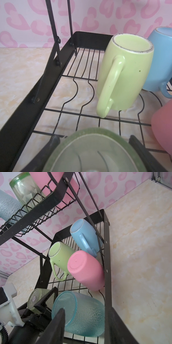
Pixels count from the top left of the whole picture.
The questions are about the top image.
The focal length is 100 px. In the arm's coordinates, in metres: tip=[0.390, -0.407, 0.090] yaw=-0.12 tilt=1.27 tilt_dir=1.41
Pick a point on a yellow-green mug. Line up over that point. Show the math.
Yellow-green mug: at (123, 74)
Spot straight below the gripper: (88, 159)
Offset right in the image ≈ 0.037 m
Offset up in the image ≈ 0.068 m
Image right, in the arm's axes = (cos(yaw), sin(yaw)) = (cos(-0.12), sin(-0.12)) = (0.993, -0.120)
Image up, in the arm's axes = (-sin(yaw), cos(yaw)) = (0.120, 0.993)
Move = offset right * image right + offset up * image up = 0.037 * (0.993, -0.120) + 0.068 * (0.120, 0.993) = (0.045, 0.063) m
New position = tip + move = (0.390, -0.407) + (0.045, 0.063) = (0.435, -0.344) m
Distance to move = sqrt(0.045^2 + 0.063^2) = 0.077 m
Already lined up (within 0.02 m)? 0.077 >= 0.02, so no
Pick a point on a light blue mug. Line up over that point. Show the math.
Light blue mug: at (167, 59)
Spot straight below the gripper: (88, 159)
Offset right in the image ≈ 0.128 m
Offset up in the image ≈ 0.115 m
Image right, in the arm's axes = (cos(yaw), sin(yaw)) = (cos(-0.12), sin(-0.12)) = (0.993, -0.120)
Image up, in the arm's axes = (-sin(yaw), cos(yaw)) = (0.120, 0.993)
Move = offset right * image right + offset up * image up = 0.128 * (0.993, -0.120) + 0.115 * (0.120, 0.993) = (0.141, 0.099) m
New position = tip + move = (0.390, -0.407) + (0.141, 0.099) = (0.531, -0.308) m
Distance to move = sqrt(0.141^2 + 0.099^2) = 0.172 m
Already lined up (within 0.02 m)? 0.172 >= 0.02, so no
